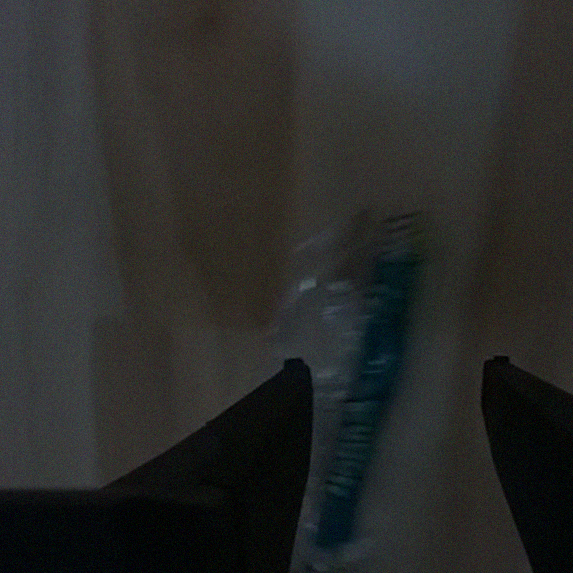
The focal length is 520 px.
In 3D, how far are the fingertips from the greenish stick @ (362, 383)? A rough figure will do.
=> 2 cm
